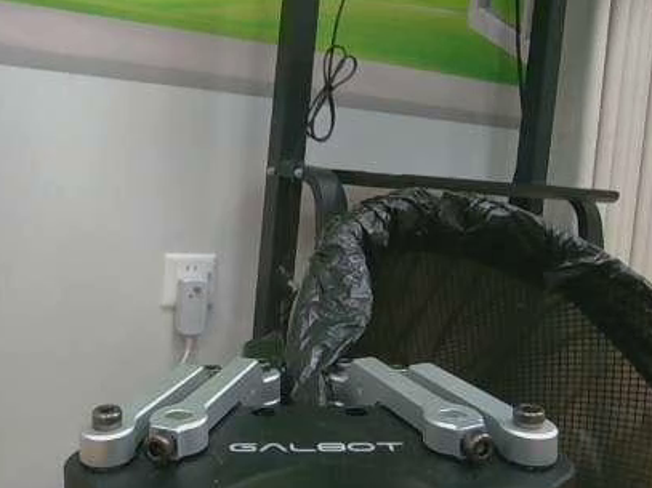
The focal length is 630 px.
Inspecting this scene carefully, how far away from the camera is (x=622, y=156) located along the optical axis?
1251 millimetres

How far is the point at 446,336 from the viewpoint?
298mm

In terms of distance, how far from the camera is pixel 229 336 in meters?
1.039

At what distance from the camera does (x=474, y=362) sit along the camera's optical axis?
30.5 centimetres

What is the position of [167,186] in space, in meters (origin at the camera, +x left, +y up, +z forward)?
(0.244, 0.088, 0.947)

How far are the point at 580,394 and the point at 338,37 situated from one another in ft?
2.855

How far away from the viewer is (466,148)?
124.9 centimetres

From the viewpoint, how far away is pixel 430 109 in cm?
118.6

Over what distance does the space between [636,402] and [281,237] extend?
2.082 feet

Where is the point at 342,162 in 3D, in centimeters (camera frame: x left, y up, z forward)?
(-2.6, 14.3, 110.5)

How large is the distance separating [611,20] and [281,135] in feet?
2.385

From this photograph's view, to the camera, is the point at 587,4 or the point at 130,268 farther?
the point at 587,4

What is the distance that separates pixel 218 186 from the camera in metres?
0.991

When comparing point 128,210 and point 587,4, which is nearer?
point 128,210

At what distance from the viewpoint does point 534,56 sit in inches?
45.66

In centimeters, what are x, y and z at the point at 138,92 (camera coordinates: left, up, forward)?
(27.7, 22.5, 90.0)

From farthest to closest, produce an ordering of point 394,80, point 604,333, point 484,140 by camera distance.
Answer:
point 484,140
point 394,80
point 604,333

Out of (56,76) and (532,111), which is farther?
(532,111)

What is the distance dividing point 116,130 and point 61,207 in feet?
0.448

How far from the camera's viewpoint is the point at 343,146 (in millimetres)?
1101

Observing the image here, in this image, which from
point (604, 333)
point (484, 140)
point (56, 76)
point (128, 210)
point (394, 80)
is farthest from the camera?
point (484, 140)

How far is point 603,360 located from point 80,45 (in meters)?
0.793

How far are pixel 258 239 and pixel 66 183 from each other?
0.321 metres
